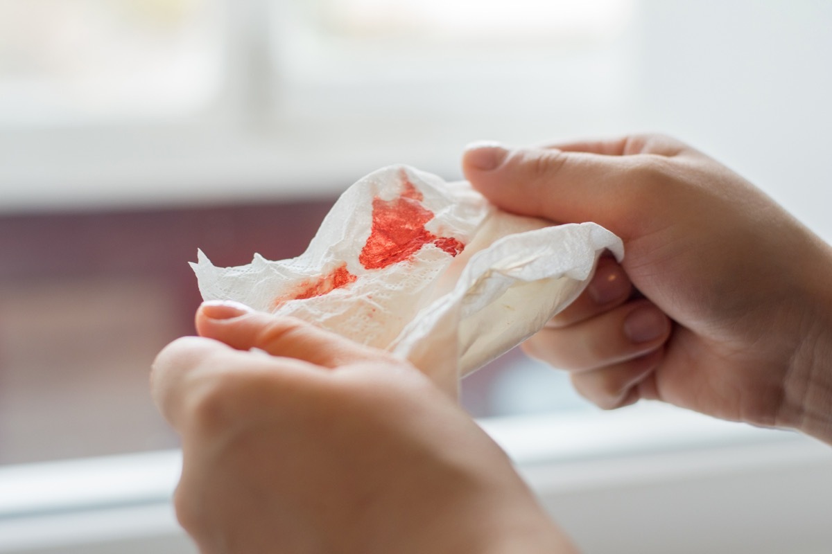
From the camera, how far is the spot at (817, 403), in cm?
44.3 cm
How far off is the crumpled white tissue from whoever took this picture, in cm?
35.6 cm
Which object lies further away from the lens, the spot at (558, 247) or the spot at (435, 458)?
the spot at (558, 247)
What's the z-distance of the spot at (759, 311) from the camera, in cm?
41.9 cm
